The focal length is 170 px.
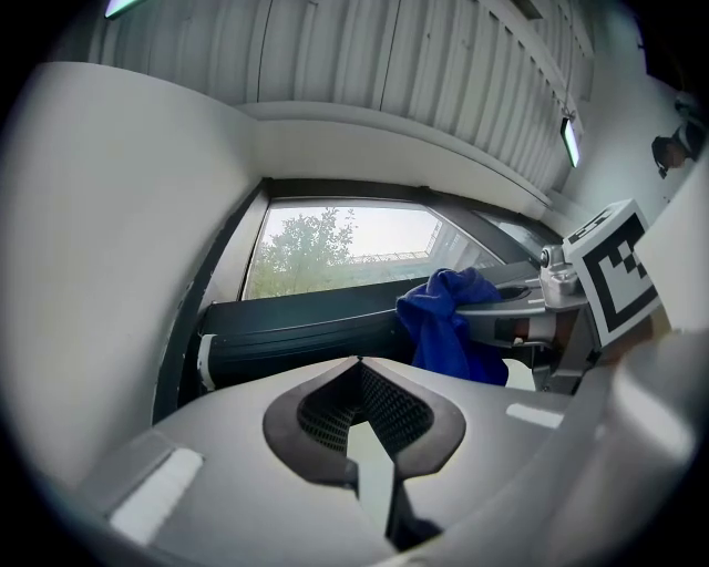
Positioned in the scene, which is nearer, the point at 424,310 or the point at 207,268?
the point at 424,310

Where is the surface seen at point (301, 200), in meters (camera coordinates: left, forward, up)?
(0.277, 0.775, 0.394)

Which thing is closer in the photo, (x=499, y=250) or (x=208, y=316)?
(x=208, y=316)

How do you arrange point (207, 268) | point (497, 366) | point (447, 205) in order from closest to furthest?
point (497, 366) → point (207, 268) → point (447, 205)

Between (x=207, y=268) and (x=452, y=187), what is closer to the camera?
(x=207, y=268)

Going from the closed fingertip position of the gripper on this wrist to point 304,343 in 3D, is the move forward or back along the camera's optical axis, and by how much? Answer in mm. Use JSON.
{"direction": "forward", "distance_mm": 34}

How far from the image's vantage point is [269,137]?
57.6 centimetres

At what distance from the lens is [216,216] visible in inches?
10.68

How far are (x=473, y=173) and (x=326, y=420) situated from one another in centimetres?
158.5

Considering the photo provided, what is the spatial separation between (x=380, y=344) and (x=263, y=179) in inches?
34.44

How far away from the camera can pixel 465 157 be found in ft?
2.980

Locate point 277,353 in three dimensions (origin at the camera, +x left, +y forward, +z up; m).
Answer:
(0.070, 0.132, -0.065)

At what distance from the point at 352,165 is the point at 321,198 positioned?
0.246 metres

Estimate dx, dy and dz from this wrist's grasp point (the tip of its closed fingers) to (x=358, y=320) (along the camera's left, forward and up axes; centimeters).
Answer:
(0.7, 4.9, 1.4)

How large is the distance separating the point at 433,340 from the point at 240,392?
134 mm

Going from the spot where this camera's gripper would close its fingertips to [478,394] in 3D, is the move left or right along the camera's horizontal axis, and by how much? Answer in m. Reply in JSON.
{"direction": "right", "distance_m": 0.045}

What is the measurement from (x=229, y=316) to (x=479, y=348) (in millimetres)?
269

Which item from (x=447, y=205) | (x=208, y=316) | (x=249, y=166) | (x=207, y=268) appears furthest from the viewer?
(x=447, y=205)

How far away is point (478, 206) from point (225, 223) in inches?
65.96

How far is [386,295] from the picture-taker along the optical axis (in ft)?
0.714

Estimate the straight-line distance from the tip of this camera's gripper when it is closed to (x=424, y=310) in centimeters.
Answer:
6.7

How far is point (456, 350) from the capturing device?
0.114m

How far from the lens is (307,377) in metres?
0.079

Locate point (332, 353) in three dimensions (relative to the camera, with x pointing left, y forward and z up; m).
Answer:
(0.023, 0.149, -0.070)

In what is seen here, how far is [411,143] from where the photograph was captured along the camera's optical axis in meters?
0.777

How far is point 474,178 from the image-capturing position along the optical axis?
1.047m

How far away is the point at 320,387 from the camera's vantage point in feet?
0.233
